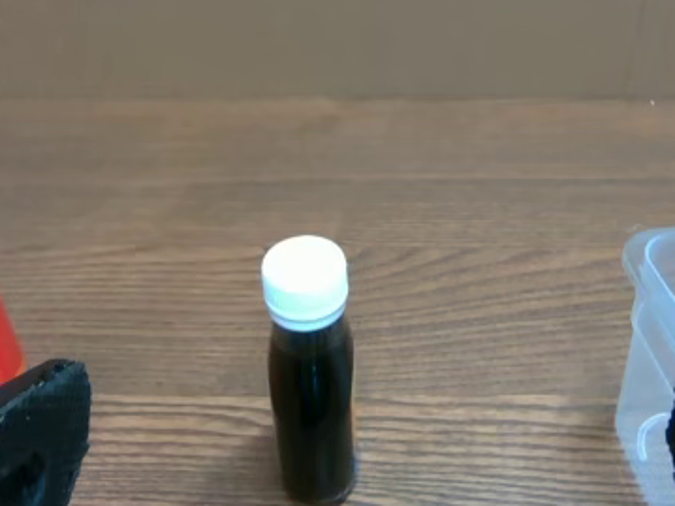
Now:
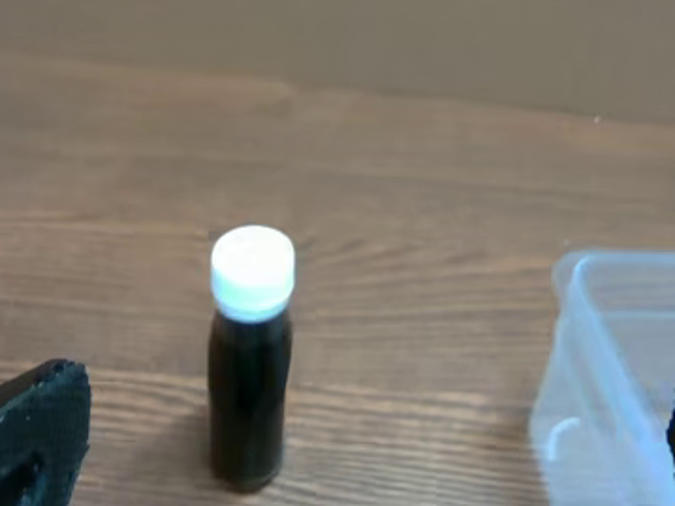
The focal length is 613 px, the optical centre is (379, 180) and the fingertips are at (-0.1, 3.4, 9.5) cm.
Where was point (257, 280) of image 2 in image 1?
[310, 287]
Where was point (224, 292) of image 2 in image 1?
[278, 302]
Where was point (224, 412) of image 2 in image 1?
[290, 429]
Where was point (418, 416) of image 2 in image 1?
[494, 422]
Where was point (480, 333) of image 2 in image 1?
[551, 331]
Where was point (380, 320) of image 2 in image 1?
[445, 326]
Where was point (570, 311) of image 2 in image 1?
[646, 294]
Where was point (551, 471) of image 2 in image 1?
[644, 471]
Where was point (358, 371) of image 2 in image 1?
[426, 379]
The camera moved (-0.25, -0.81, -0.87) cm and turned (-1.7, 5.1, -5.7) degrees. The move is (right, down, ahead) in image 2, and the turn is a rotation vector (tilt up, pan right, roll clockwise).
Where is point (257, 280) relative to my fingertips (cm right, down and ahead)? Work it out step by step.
Same point in image 1: (310, 287)
Lens distortion: small
Without the rotation = (310, 287) rotated by (1.7, -5.1, 5.7) degrees = (245, 260)
Parallax in y = 260 - 280 = -20 px
Pixels from centre = 260 - 180 = 80 px
Depth = (focal length * move down - pixels from centre * move ahead) / parallax = (613 * (-0.81) - 80 * (-0.87)) / (-20) = (-496.53 - (-69.6)) / (-20) = -426.93 / (-20) = 21.3 cm
Right of the camera = (x - centre x) * depth / focal length = (257 - 379) * 21.3 / 613 = -4.2 cm
Down from the camera = (y - centre y) * depth / focal length = (280 - 180) * 21.3 / 613 = 3.5 cm
Offset = (right, down, depth) - fingertips = (-4.2, 3.5, 21.3) - (-0.1, 3.4, 9.5) = (-4.1, 0.1, 11.8) cm
Would the fingertips close on that exact spot? no
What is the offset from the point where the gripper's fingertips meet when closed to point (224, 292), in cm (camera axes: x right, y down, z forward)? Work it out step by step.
Same point in image 1: (278, 302)
Lens distortion: small
Without the rotation = (278, 302) rotated by (1.7, -5.1, 5.7) degrees = (211, 272)
Parallax in y = 272 - 292 = -20 px
Pixels from centre = 272 - 180 = 92 px
Depth = (focal length * move down - pixels from centre * move ahead) / parallax = (613 * (-0.81) - 92 * (-0.87)) / (-20) = (-496.53 - (-80.04)) / (-20) = -416.49 / (-20) = 20.8 cm
Right of the camera = (x - centre x) * depth / focal length = (224 - 379) * 20.8 / 613 = -5.3 cm
Down from the camera = (y - centre y) * depth / focal length = (292 - 180) * 20.8 / 613 = 3.8 cm
Offset = (right, down, depth) - fingertips = (-5.3, 3.8, 20.8) - (-0.1, 3.4, 9.5) = (-5.2, 0.4, 11.3) cm
Would the fingertips close on that exact spot? no
